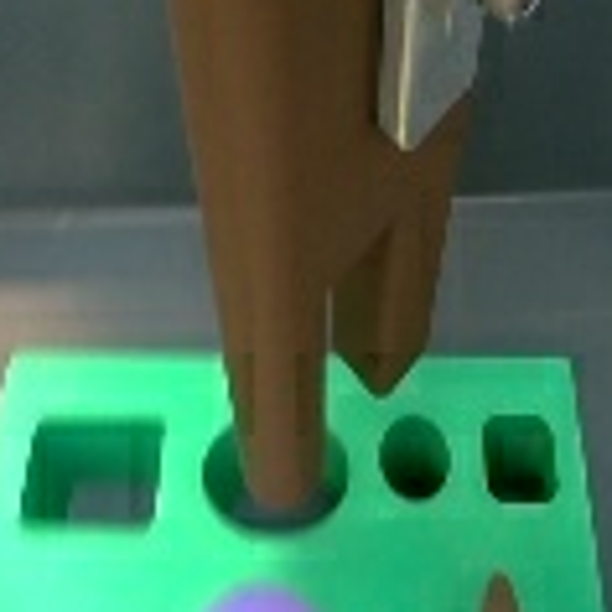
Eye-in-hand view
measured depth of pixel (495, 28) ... 369 millimeters
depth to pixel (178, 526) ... 308 millimeters
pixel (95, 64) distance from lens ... 384 millimeters
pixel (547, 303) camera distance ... 391 millimeters
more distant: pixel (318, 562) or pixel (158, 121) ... Pixel (158, 121)
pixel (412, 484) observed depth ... 348 millimeters
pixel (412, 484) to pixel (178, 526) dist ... 100 millimeters
